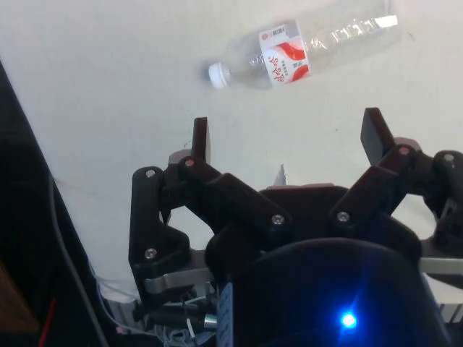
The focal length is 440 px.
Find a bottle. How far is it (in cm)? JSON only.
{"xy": [330, 36], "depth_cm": 56.1}
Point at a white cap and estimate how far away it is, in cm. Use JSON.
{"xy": [218, 71], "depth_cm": 54.5}
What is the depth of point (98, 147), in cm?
67.9
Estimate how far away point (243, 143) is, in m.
0.68
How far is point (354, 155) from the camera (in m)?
0.69
